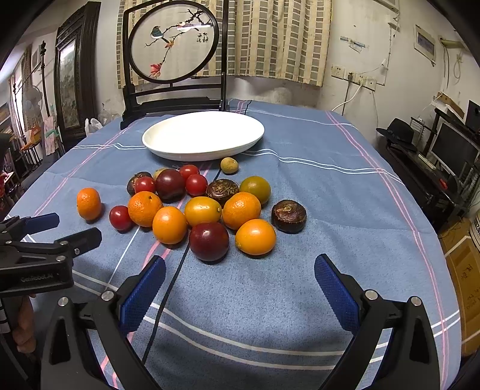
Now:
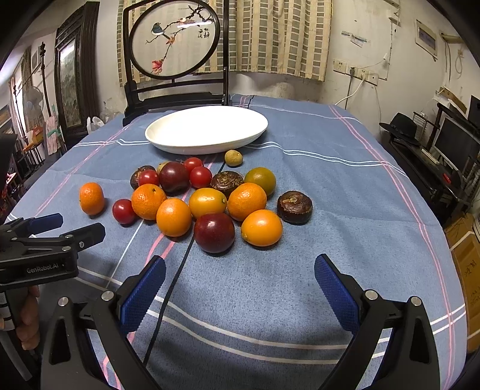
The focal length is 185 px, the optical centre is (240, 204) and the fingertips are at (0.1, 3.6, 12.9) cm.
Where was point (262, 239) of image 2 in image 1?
[255, 248]
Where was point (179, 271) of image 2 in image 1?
[174, 278]
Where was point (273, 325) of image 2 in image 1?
[265, 332]
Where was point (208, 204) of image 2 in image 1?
[203, 213]
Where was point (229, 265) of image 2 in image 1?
[224, 273]
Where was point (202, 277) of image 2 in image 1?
[197, 284]
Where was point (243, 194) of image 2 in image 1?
[237, 203]
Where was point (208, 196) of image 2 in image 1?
[203, 205]
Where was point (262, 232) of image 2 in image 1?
[255, 241]
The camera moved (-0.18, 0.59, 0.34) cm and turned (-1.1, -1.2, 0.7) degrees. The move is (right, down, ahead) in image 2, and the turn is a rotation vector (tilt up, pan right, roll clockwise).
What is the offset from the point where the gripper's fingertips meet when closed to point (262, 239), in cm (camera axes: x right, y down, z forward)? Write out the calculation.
In image 1: (255, 248)
Lens distortion: small
Without the rotation = (255, 248) rotated by (1.1, 1.2, -0.7) degrees = (259, 244)
Shift in y = 244 - 239 = 5 px, too small to triangulate
Depth by eye: about 16.5 cm
Right of the camera = (x - centre x) * depth / focal length = (262 - 240) * 16.5 / 185 = 2.0 cm
Down from the camera = (y - centre y) * depth / focal length = (239 - 204) * 16.5 / 185 = 3.1 cm
Offset = (right, down, depth) - fingertips = (2.0, 3.1, 16.5) - (0.1, 3.6, 12.9) = (1.9, -0.5, 3.6) cm
Would the fingertips close on that exact spot? no
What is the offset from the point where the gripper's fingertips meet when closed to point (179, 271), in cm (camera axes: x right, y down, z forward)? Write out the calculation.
In image 1: (174, 278)
Lens distortion: too large to triangulate
Depth by eye: about 15.7 cm
Right of the camera: about -5.7 cm
Down from the camera: about 6.2 cm
Offset = (right, down, depth) - fingertips = (-5.7, 6.2, 15.7) - (0.1, 3.6, 12.9) = (-5.8, 2.6, 2.8) cm
Would the fingertips close on that exact spot? no
